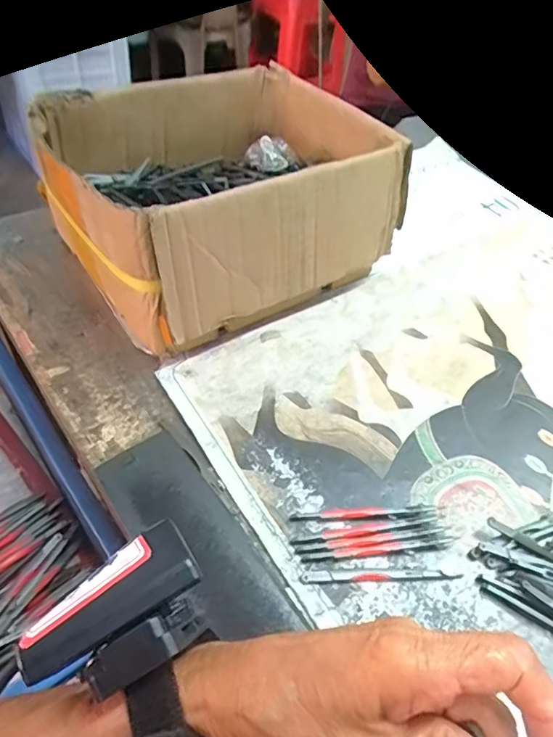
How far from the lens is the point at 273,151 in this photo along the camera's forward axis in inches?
20.00

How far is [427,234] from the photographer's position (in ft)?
1.973

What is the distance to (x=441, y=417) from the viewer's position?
0.429m

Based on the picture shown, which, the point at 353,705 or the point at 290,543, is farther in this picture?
the point at 290,543

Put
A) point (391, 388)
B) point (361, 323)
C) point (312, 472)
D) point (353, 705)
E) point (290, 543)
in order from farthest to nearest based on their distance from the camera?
point (361, 323)
point (391, 388)
point (312, 472)
point (290, 543)
point (353, 705)

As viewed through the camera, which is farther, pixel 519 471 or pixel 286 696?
pixel 519 471

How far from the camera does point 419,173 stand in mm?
684

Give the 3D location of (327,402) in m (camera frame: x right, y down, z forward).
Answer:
(0.043, 0.028, 0.428)

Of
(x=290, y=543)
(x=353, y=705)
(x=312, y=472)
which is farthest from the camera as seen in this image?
(x=312, y=472)

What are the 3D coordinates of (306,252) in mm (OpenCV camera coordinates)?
(26, -100, 443)

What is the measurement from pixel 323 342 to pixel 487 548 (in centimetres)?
21.9

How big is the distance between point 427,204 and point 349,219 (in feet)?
0.774

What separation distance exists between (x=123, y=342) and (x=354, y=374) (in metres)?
0.205

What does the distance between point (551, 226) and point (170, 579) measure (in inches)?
25.14

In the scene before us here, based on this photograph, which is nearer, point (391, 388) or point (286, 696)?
point (286, 696)

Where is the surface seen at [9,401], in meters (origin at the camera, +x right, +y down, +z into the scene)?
(-0.271, 0.034, 0.520)

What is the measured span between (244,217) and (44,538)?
11.91 inches

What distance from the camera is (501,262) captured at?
23.00 inches

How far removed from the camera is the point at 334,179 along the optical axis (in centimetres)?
42.2

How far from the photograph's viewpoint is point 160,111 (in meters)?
0.515

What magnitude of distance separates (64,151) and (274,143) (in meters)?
0.196

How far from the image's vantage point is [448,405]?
0.439 metres

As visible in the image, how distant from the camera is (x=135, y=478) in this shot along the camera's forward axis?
0.351 metres
